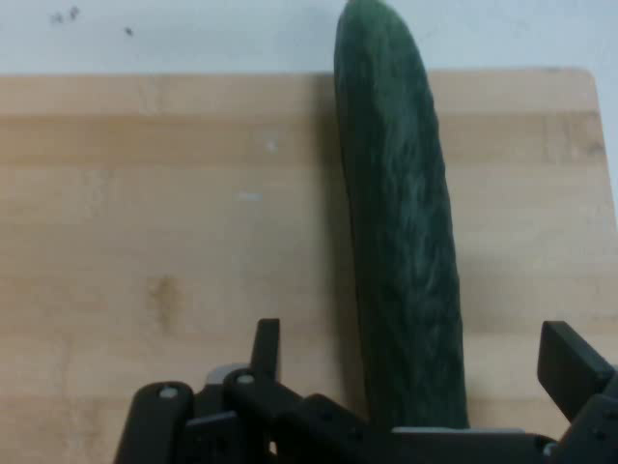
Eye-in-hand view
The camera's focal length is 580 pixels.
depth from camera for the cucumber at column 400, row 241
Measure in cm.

about 19.5 centimeters

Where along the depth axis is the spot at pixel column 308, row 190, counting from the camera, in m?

about 0.246 meters

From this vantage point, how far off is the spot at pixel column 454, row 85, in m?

about 0.256 meters

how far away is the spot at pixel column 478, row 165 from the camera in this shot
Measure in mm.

about 247 millimeters

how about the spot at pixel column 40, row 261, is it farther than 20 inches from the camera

no

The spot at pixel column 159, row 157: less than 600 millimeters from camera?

yes

